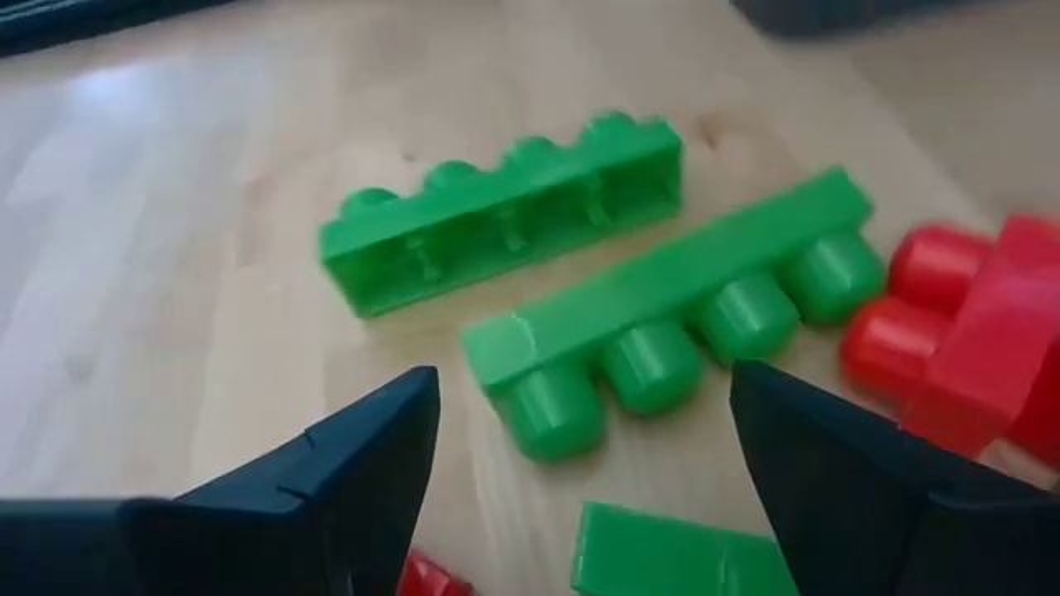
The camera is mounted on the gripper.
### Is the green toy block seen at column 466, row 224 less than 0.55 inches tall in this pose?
No.

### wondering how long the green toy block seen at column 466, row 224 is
4.9 inches.

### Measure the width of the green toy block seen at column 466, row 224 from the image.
1.4 inches.

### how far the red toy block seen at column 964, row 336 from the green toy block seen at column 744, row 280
2.1 inches.

